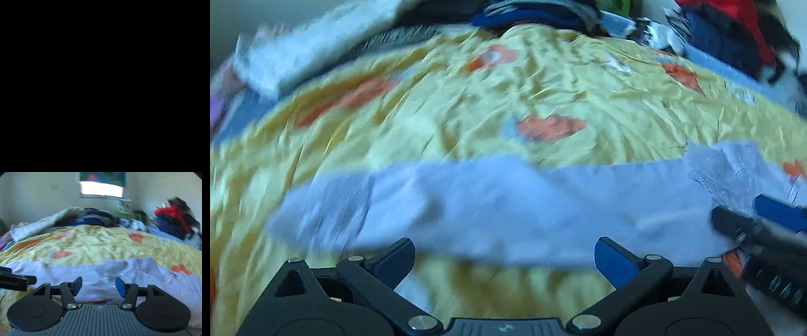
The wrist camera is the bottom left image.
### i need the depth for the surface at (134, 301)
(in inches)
2.4in

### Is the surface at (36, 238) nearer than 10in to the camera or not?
Nope

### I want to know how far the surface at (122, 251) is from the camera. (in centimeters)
33.6cm

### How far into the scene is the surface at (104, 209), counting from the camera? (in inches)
80.0in

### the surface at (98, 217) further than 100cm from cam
Nope

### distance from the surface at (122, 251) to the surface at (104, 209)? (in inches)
79.1in

